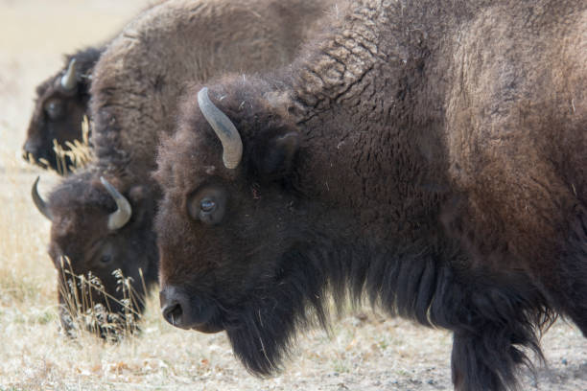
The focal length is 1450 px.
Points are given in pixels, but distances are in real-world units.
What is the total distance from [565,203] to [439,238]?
1.04 metres

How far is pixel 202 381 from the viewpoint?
934 cm

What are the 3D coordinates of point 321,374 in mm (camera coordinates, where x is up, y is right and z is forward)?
(-1191, 188, 9641)

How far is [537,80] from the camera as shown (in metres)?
6.62

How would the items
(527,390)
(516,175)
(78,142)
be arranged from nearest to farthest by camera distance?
(516,175) → (527,390) → (78,142)

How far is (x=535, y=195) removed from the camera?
21.7 feet

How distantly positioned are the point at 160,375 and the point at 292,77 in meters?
2.47

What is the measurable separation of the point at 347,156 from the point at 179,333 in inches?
163

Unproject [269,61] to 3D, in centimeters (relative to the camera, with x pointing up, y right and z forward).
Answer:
(109, -20, 1180)

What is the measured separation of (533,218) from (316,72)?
1.65 metres

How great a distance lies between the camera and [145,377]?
30.8 feet

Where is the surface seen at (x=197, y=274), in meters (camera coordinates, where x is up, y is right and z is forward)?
(-0.41, -0.50, 7.54)

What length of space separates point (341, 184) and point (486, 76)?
1066 millimetres

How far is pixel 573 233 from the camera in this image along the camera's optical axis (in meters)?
6.61

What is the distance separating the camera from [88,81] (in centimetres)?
1412

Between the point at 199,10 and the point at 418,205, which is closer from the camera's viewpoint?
the point at 418,205

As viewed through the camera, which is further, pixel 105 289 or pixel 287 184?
pixel 105 289

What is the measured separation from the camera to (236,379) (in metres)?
9.47

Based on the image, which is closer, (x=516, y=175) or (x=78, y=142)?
(x=516, y=175)

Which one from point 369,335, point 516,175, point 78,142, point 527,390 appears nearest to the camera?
point 516,175

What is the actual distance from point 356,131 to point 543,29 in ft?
3.91

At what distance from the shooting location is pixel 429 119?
7.21 m

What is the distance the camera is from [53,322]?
11.4 meters
